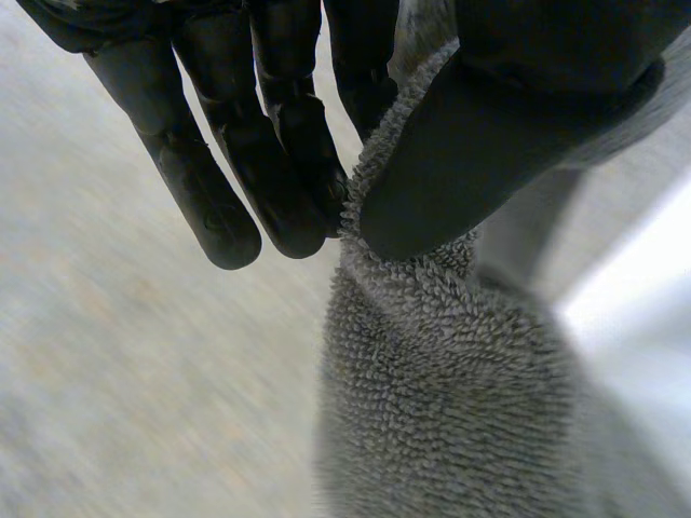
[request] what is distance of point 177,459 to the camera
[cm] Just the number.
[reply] 53.1
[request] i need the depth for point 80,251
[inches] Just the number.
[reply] 21.0
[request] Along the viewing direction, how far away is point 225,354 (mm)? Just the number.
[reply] 555
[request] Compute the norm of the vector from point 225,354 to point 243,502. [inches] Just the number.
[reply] 7.5
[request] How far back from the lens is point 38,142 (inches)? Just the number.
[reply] 21.1
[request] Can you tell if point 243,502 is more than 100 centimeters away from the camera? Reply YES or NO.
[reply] NO
